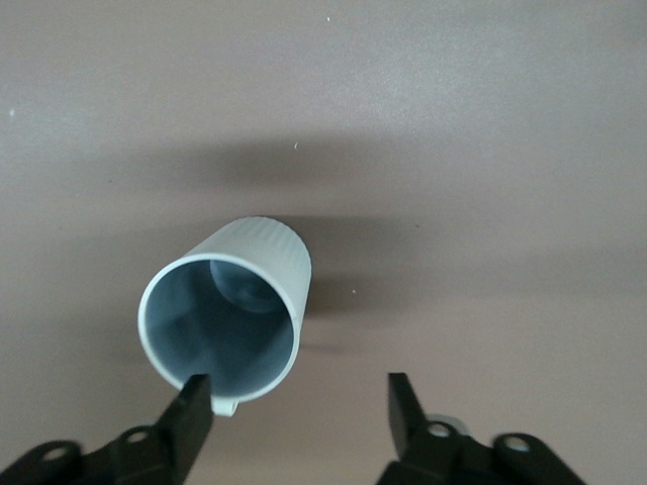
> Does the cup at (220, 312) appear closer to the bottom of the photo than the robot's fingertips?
No
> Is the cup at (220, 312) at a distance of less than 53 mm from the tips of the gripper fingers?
No
